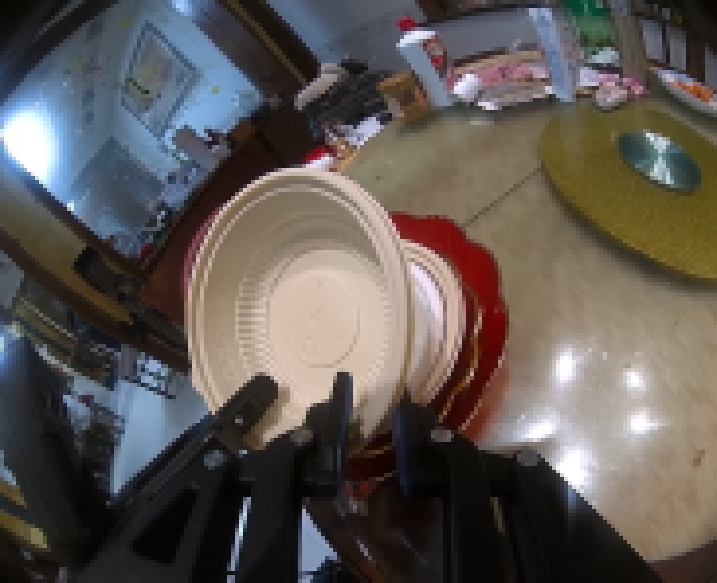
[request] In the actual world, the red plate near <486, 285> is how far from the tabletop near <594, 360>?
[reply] roughly 4 inches
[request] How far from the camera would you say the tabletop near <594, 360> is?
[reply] roughly 6 inches
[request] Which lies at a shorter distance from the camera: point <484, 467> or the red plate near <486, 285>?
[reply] point <484, 467>
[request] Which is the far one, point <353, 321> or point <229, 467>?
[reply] point <353, 321>
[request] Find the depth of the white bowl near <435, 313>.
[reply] roughly 6 inches
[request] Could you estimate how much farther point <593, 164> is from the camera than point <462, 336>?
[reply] roughly 3 inches
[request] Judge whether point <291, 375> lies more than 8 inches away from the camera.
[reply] no
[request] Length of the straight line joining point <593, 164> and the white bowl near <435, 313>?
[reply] roughly 11 inches
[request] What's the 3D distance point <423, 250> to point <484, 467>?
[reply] roughly 6 inches
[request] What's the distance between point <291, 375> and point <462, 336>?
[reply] roughly 4 inches
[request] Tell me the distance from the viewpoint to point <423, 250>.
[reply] roughly 7 inches
